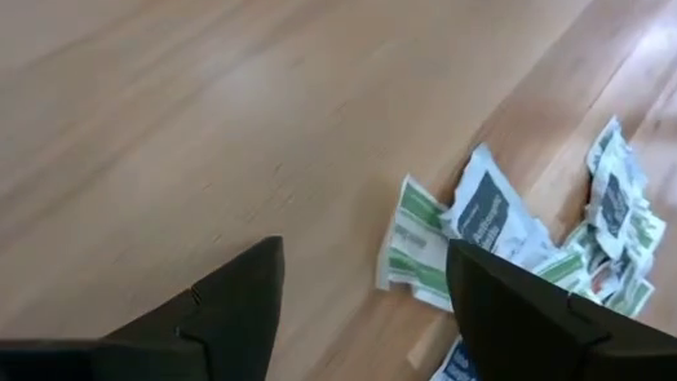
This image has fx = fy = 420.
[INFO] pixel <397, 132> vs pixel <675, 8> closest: pixel <397, 132>
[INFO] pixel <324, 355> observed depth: 4.9 in
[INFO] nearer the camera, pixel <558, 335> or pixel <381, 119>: pixel <558, 335>
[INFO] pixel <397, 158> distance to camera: 5.1 in
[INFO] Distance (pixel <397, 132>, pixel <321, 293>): 2.1 in
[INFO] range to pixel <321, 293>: 4.7 in
